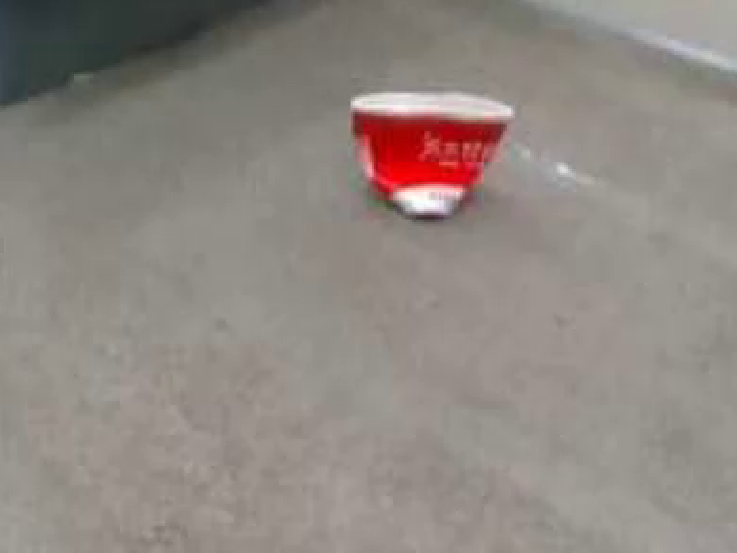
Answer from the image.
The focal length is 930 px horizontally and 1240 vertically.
the red cup near x=426, y=143 actual length (centimetres):
13
